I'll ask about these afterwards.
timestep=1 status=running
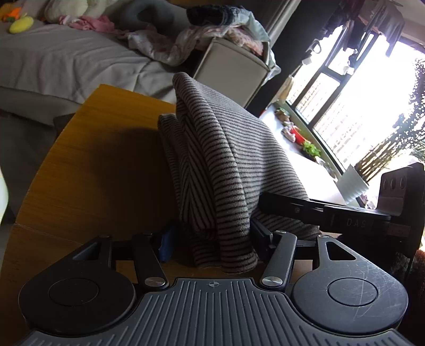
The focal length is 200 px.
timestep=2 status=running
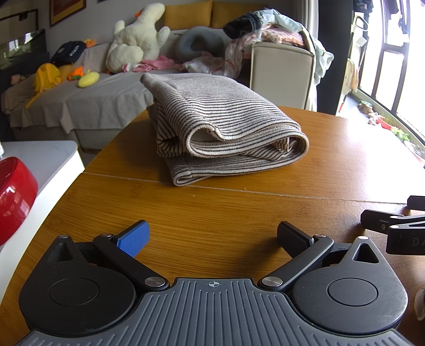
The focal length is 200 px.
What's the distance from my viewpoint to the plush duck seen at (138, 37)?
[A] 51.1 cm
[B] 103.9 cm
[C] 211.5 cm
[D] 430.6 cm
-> [B]
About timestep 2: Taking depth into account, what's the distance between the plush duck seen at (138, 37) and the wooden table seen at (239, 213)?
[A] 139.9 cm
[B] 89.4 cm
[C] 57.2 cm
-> [A]
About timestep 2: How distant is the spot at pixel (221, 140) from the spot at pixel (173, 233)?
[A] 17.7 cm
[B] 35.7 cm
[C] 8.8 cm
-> [C]
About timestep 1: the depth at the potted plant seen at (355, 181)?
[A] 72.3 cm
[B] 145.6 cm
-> [B]
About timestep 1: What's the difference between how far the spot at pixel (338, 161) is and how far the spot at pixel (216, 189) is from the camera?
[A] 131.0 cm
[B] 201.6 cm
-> [B]
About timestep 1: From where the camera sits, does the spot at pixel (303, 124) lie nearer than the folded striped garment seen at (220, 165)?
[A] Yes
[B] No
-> [B]
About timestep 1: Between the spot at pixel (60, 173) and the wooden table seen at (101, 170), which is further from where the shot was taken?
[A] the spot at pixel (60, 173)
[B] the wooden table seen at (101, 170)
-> [B]
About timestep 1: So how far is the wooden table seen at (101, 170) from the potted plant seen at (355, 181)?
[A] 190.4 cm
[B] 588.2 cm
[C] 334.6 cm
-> [A]
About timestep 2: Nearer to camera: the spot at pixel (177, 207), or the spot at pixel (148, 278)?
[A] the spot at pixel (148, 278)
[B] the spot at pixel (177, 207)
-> [A]
